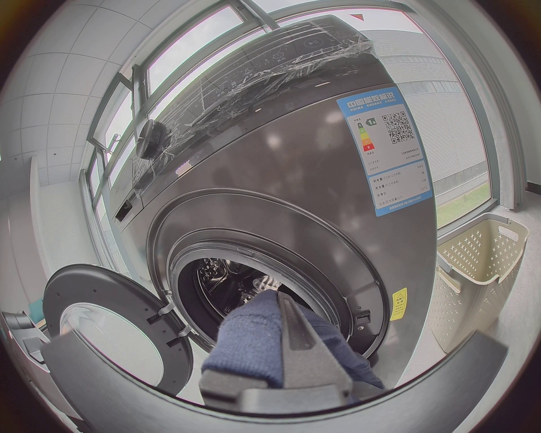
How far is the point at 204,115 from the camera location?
0.415ft

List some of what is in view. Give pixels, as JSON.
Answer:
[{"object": "cloth", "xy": [247, 339]}]

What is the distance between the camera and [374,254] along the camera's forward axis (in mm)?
122

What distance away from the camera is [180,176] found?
0.162 m

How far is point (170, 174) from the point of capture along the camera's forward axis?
16.6cm

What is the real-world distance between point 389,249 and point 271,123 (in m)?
0.164

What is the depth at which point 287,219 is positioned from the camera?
14.3 cm

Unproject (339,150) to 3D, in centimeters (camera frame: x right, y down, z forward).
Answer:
(5.8, -5.5, 11.0)

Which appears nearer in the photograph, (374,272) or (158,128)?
(374,272)

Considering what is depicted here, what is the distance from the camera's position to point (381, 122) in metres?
0.093

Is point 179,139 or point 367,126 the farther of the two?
point 179,139

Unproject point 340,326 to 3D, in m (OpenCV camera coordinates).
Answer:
(0.094, 0.151, 0.158)

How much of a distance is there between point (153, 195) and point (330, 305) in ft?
0.965

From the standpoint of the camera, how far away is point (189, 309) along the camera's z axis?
0.879 ft

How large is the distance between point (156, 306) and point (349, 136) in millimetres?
447

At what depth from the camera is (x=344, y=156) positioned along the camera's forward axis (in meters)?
0.111

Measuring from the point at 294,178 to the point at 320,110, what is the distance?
0.066 m

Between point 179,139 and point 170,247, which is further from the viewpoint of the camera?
point 170,247
